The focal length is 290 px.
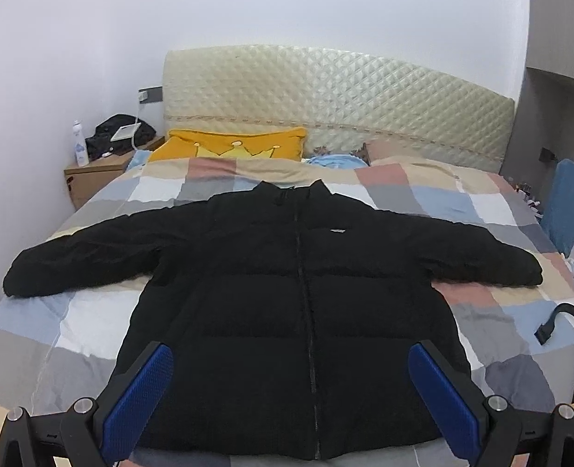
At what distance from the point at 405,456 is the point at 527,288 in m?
0.63

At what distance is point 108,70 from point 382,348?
1817 millimetres

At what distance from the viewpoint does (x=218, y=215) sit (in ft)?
2.25

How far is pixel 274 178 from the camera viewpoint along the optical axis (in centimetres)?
97.9

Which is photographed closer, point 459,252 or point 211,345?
point 211,345

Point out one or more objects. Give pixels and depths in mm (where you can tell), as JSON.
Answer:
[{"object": "yellow pillow", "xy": [231, 147], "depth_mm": 1101}, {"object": "nightstand", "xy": [96, 177], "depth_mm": 1113}, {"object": "black puffer jacket", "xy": [287, 307], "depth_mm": 453}, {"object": "checked bed cover", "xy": [41, 335]}, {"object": "quilted headboard", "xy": [333, 93], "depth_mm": 1168}]

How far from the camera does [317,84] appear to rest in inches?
45.40

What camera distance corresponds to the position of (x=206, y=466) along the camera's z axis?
26.3 centimetres

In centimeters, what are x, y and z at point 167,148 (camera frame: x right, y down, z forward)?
(-50.2, -36.5, 109.8)

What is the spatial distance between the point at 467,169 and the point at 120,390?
1.33m

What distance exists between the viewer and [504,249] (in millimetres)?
633

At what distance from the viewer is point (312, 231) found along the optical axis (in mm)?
670

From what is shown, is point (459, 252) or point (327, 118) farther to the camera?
point (327, 118)

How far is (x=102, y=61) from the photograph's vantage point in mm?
1167

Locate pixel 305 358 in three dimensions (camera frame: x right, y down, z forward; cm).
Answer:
(2.5, 16.9, 36.0)

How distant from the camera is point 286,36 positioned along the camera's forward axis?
43.53 inches

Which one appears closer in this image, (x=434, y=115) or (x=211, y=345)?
(x=211, y=345)

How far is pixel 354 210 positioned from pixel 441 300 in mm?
333
